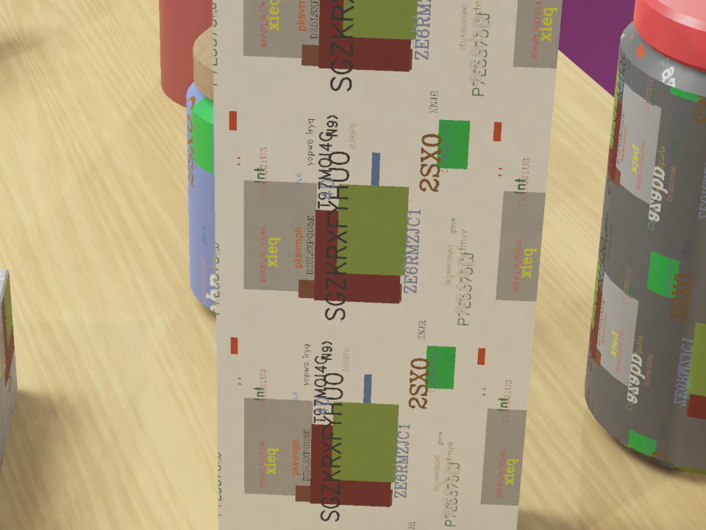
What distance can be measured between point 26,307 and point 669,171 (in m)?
0.251

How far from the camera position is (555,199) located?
76.6 centimetres

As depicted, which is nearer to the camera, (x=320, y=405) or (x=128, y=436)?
(x=320, y=405)

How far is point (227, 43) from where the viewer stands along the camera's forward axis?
47.3cm

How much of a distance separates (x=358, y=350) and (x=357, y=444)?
0.032m

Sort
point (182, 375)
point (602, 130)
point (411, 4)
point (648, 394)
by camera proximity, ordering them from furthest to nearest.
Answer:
point (602, 130) > point (182, 375) > point (648, 394) > point (411, 4)

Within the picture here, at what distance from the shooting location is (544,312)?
2.253 ft

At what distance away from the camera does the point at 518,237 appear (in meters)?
0.497

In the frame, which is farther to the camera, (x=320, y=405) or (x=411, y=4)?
(x=320, y=405)

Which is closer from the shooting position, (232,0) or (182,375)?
(232,0)

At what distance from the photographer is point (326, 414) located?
0.527 metres

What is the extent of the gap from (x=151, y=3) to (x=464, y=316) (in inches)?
18.72

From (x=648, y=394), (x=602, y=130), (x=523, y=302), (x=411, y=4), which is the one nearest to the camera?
(x=411, y=4)

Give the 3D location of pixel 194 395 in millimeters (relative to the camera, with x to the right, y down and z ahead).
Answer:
(-54, 44, 633)

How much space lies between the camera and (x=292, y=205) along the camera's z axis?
495 millimetres

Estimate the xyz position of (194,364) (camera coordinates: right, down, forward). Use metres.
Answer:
(-0.055, 0.035, 0.649)

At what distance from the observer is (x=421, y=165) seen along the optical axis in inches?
19.22

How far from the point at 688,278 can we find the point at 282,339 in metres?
0.130

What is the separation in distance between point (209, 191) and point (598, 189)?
0.651ft

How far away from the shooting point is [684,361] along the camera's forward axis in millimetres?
577

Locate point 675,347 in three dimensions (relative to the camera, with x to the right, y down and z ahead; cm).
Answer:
(9.9, 2.5, 57.6)

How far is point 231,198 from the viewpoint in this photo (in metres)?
0.495

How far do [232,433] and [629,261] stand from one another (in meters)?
0.137
